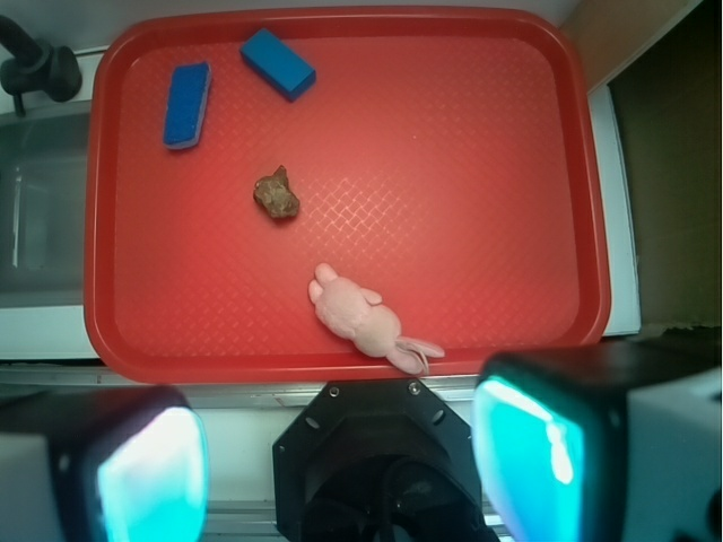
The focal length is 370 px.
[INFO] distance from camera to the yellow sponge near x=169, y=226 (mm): Not in view.
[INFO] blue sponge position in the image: x=188, y=103
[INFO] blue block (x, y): x=279, y=63
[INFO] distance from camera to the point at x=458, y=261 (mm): 301
